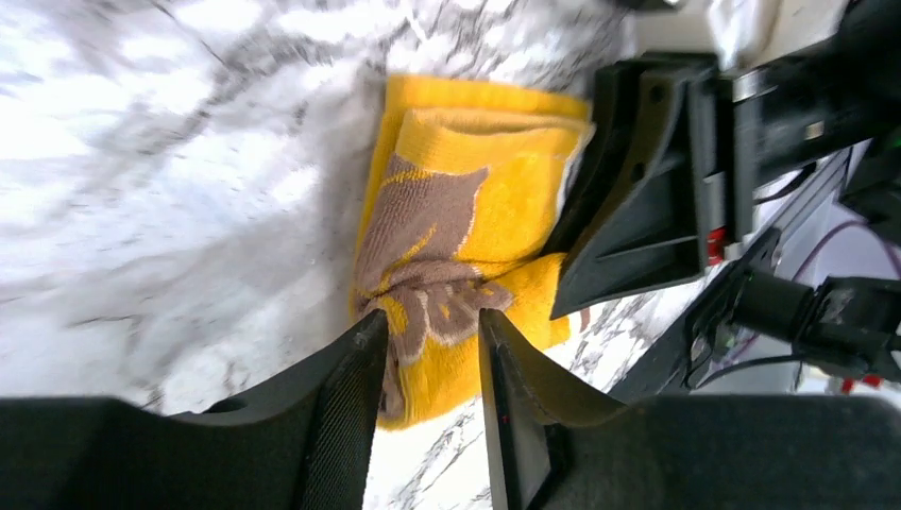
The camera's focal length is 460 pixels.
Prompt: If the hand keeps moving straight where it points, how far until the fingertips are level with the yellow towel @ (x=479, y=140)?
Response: About 6.0 cm.

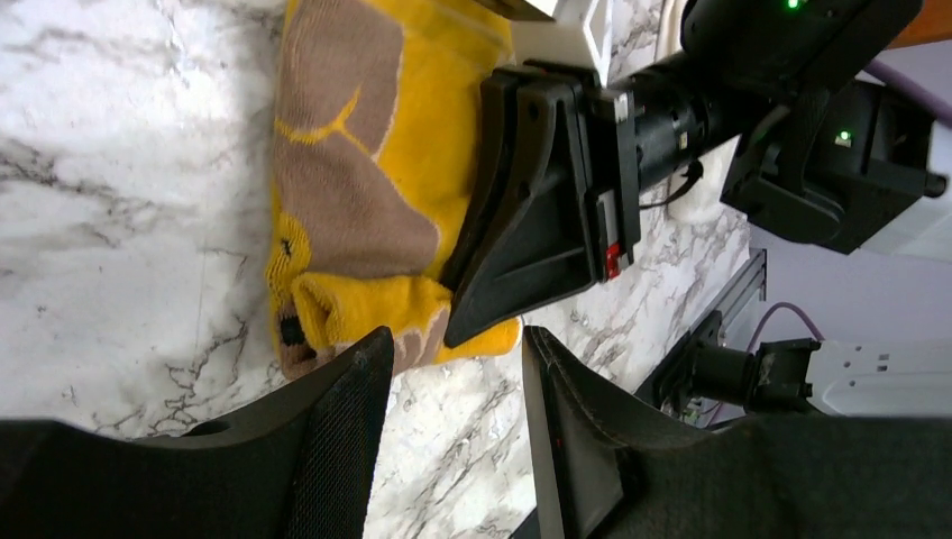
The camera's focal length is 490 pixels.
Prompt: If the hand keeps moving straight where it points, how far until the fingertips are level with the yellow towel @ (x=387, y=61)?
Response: About 11.9 cm.

